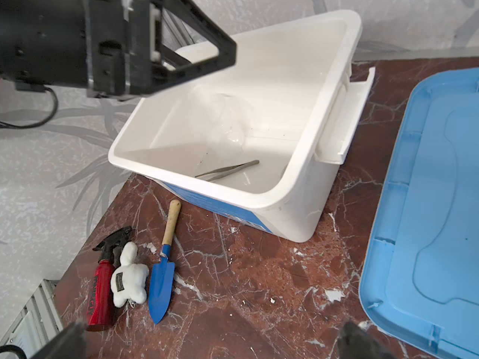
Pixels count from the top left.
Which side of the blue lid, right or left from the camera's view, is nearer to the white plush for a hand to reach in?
left
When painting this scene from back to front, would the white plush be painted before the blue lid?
yes
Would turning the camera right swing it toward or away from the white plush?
away from
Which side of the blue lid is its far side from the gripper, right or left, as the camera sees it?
right
